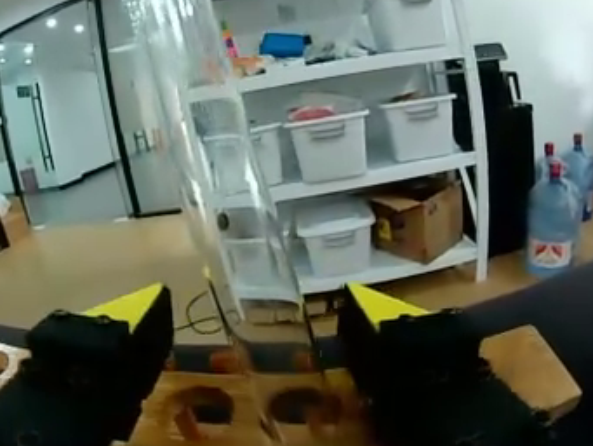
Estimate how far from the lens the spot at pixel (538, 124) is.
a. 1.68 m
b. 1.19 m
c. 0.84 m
a. 1.68 m

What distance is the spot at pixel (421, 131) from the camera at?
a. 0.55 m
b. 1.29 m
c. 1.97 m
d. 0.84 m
b. 1.29 m

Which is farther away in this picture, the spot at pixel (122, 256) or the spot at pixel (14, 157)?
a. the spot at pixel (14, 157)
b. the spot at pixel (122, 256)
a. the spot at pixel (14, 157)

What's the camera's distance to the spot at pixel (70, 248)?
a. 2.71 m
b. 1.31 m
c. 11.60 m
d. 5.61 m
a. 2.71 m

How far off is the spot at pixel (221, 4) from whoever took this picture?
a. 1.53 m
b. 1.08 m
a. 1.53 m

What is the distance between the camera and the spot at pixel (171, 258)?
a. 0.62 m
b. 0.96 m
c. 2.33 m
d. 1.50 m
c. 2.33 m

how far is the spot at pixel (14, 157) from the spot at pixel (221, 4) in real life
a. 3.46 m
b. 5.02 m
a. 3.46 m

